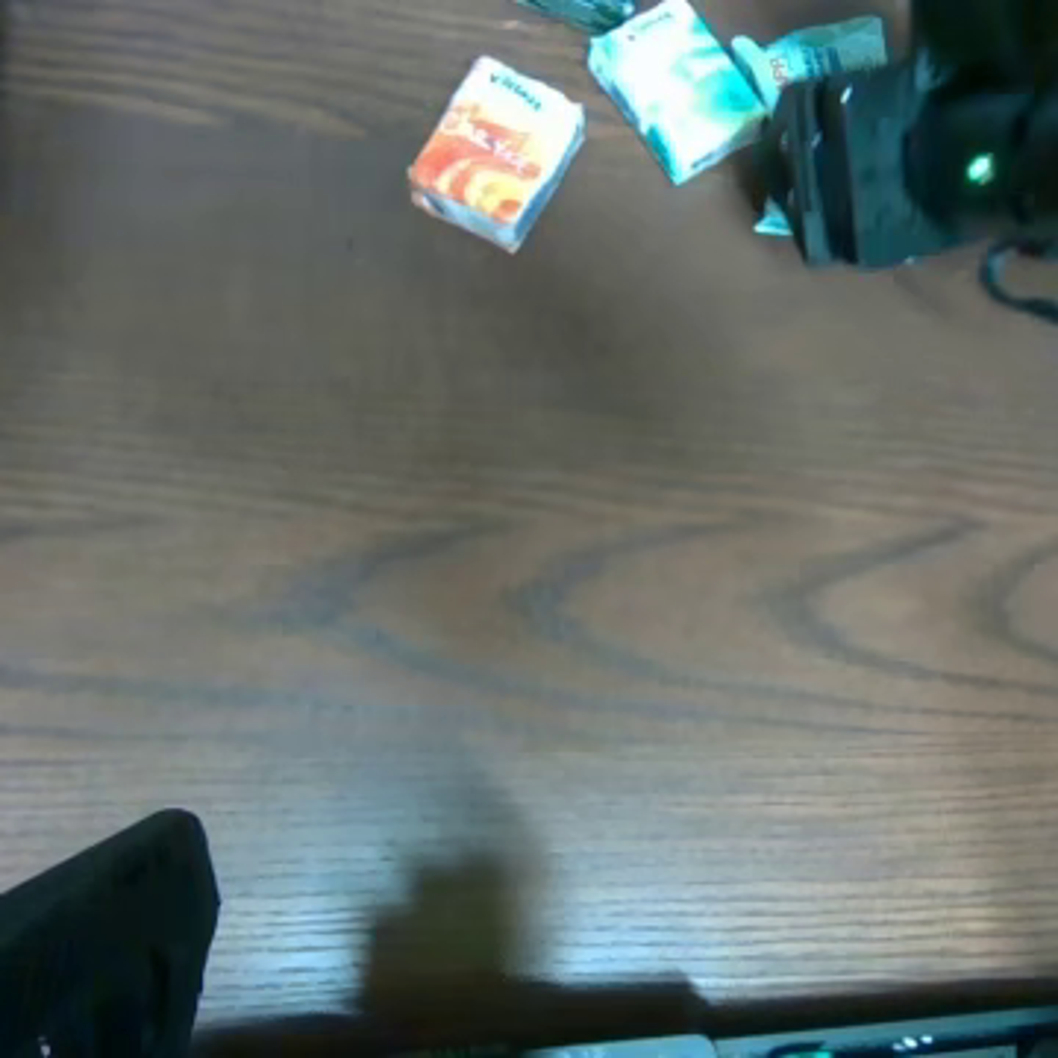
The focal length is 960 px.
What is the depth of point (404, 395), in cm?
41.5
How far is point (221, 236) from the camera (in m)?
0.415
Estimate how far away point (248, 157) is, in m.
0.424
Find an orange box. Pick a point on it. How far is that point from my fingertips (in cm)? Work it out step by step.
Where the fingertips would meet: at (654, 869), depth ≈ 9.5 cm
Orange box: at (512, 130), depth ≈ 42.1 cm
Ahead = object depth − fingertip depth = 42.1 − 9.5 = 32.6 cm
Right of the fingertips ≈ -6.6 cm
Down from the fingertips ≈ -21.1 cm
Straight-line distance = √(ahead² + right² + down²) = √(32.6² + (-6.6)² + (-21.1)²) = 39.4 cm
